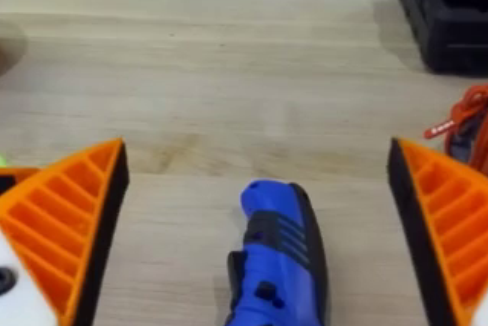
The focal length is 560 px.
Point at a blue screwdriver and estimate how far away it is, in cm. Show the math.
Location: (280, 270)
Opposite edges: (231, 297), (328, 297)
Apparent size = 328 − 231 = 97 px
True size ≈ 5.1 cm
Depth = focal length × true size ÷ apparent size = 560 × 5.1 ÷ 97 = 29.4 cm
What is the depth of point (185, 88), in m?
0.48
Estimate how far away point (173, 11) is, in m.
0.59
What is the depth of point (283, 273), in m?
0.29
